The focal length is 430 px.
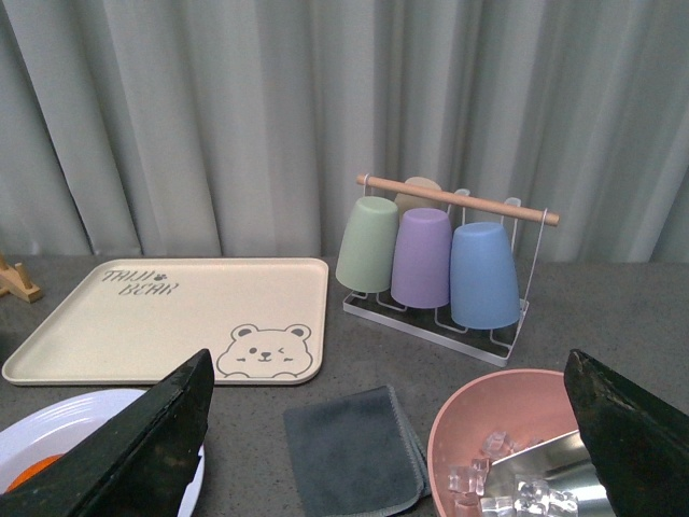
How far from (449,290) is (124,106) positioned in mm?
540

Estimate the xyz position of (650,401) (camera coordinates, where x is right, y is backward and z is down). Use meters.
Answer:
(0.057, -0.080, 0.026)

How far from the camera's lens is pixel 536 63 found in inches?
23.64

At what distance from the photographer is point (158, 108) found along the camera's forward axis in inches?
24.16

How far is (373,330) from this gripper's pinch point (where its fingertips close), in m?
0.487

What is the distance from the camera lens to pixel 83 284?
0.667 metres

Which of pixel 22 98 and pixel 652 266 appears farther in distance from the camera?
pixel 652 266

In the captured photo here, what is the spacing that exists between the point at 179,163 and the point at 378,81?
327mm

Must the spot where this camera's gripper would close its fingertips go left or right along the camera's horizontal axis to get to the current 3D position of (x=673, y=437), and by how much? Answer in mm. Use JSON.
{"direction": "right", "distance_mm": 47}

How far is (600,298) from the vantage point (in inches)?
25.21

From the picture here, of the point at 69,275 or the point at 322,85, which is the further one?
the point at 69,275

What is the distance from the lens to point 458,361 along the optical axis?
52.8 centimetres

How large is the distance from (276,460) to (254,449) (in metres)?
0.026

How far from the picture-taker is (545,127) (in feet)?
2.215

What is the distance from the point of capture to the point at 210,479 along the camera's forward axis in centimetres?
39.6

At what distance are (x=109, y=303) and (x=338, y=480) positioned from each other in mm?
452

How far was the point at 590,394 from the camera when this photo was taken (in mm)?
90

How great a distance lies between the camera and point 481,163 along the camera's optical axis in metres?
0.698

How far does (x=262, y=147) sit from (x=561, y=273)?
52.5cm

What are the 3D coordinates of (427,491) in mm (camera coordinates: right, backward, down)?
(73, -376, 201)

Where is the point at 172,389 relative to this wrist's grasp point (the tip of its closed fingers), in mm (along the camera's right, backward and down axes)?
(-41, 18, 2)

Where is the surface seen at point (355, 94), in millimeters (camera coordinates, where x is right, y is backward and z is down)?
(16, -630, -250)

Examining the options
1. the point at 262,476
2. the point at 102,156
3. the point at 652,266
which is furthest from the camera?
the point at 652,266

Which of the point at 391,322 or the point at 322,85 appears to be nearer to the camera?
the point at 391,322

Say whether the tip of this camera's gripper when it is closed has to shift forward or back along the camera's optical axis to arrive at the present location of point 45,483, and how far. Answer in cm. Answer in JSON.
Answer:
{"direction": "back", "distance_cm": 3.9}

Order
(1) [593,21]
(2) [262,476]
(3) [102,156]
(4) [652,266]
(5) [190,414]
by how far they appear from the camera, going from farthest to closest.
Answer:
(4) [652,266]
(3) [102,156]
(1) [593,21]
(2) [262,476]
(5) [190,414]

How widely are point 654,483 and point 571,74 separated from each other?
2.294 ft
